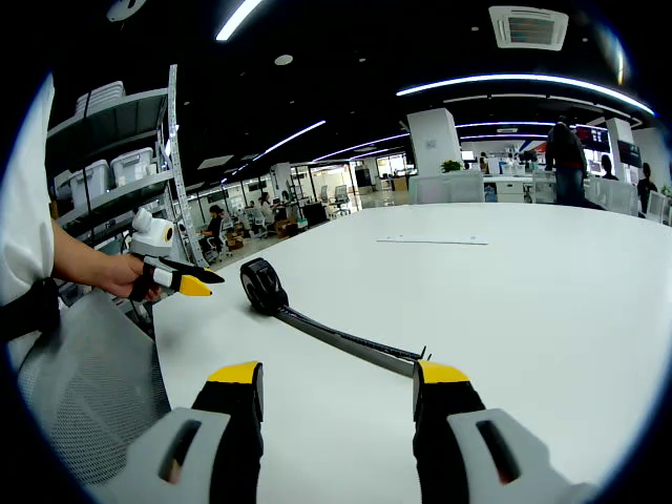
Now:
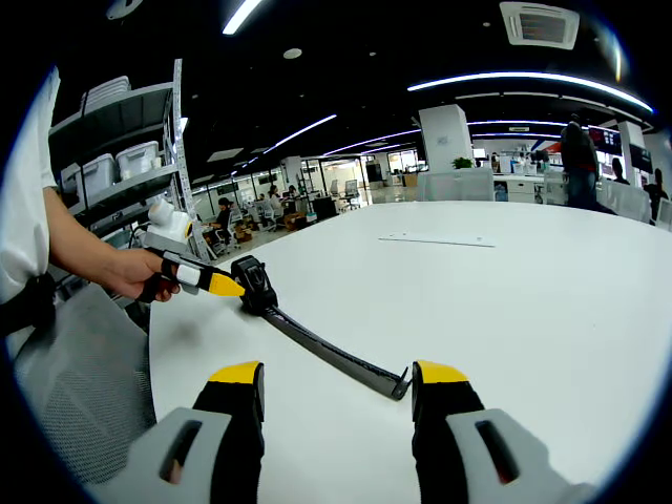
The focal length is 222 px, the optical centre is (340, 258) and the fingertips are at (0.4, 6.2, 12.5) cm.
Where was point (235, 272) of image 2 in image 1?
[246, 274]
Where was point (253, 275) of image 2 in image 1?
[265, 277]
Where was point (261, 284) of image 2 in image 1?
[273, 284]
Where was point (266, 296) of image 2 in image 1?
[278, 296]
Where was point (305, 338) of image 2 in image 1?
[322, 332]
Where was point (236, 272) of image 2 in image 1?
[247, 274]
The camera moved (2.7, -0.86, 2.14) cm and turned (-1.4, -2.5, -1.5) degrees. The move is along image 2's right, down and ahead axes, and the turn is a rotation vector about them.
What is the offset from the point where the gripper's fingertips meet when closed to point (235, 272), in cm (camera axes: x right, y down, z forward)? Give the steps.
Same point in image 1: (246, 274)
Lens distortion: too large to triangulate
Depth ≈ 32.2 cm
Right of the camera ≈ -16.5 cm
Down from the camera ≈ 2.2 cm
From the fingertips = (right, down, depth) - fingertips = (-16.5, 2.2, 32.2) - (0.4, 6.2, 12.5) = (-16.9, -4.0, 19.7) cm
Between the fingers? no
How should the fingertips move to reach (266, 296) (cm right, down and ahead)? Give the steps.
Same point in image 1: (278, 296)
Lens distortion: small
Without the rotation = (278, 296) rotated by (1.4, 2.5, 1.5) degrees = (288, 289)
Parallax in x = 288 - 266 = 22 px
Pixels from centre = 288 - 340 = -52 px
Depth = (focal length · move right - pixels from centre · move ahead) / parallax = (222 · 2.7 - (-52) · 2.14) / 22 = (599.4 - (-111.28)) / 22 = 710.68 / 22 = 32.3 cm
Right of the camera ≈ -11.3 cm
Down from the camera ≈ 5.8 cm
From the fingertips = (right, down, depth) - fingertips = (-11.3, 5.8, 32.3) - (0.4, 6.2, 12.5) = (-11.7, -0.4, 19.8) cm
Between the fingers? no
